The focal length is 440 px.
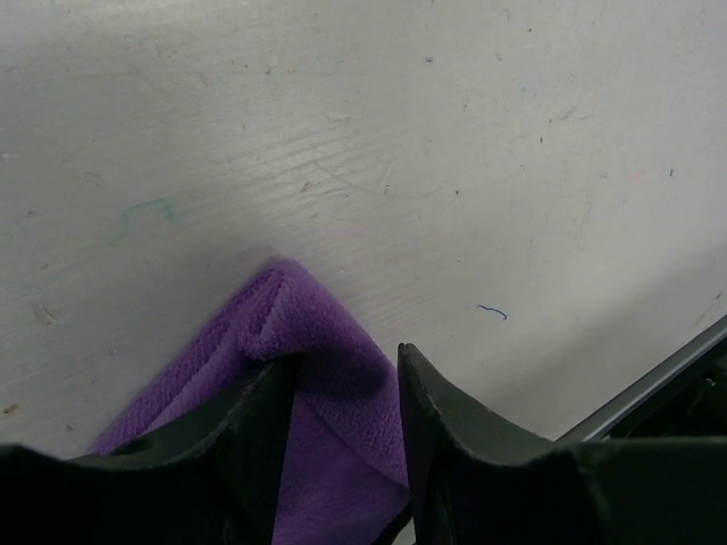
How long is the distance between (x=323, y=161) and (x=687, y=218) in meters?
0.251

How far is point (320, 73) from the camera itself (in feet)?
0.415

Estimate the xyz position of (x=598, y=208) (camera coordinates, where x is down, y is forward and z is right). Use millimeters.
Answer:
(-34, 219, 113)

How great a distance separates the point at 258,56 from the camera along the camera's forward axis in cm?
11.7

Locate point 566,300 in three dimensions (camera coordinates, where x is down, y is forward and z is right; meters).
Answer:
(0.013, 0.237, 0.105)

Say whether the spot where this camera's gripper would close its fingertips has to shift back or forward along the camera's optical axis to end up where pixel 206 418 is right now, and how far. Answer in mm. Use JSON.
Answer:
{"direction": "back", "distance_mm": 63}

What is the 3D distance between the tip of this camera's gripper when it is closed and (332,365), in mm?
8

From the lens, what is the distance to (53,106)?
0.099 m

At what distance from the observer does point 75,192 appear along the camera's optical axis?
108 mm

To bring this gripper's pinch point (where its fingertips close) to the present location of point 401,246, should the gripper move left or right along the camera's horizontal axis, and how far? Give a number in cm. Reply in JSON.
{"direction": "right", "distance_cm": 2.0}

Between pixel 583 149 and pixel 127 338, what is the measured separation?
0.195 meters

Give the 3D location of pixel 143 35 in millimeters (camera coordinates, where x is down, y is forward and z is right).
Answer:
(-56, 103, -53)

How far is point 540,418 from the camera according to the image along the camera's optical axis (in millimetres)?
274

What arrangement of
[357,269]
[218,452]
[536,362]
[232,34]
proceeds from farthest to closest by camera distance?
[536,362]
[357,269]
[232,34]
[218,452]

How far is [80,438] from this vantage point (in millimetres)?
131

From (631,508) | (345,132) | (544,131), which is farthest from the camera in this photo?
(544,131)

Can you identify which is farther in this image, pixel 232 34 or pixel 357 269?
pixel 357 269

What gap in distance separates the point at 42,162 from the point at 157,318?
1.95 inches

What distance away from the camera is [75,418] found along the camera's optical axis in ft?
0.421

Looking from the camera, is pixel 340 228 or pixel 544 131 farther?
pixel 544 131

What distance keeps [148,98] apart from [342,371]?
0.100m

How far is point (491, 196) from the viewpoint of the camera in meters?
0.179

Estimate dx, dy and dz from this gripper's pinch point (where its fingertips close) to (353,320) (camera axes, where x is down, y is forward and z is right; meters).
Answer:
(-0.008, 0.012, 0.002)

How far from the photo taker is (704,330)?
362 mm

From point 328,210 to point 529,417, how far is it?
0.195 metres

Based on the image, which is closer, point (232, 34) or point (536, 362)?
point (232, 34)

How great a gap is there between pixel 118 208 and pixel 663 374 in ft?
1.258
